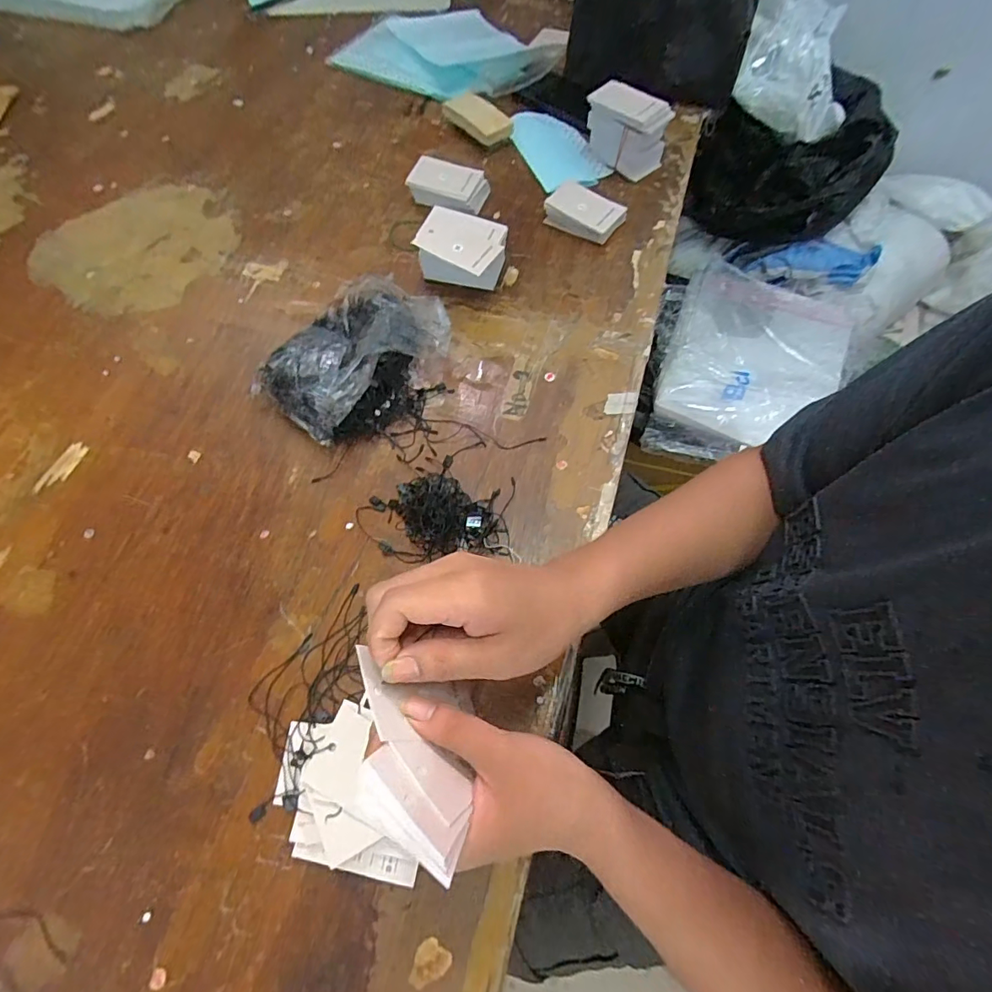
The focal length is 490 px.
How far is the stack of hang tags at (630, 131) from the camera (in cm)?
60.8
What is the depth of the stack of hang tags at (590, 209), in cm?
57.8
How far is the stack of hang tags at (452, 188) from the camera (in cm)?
59.7
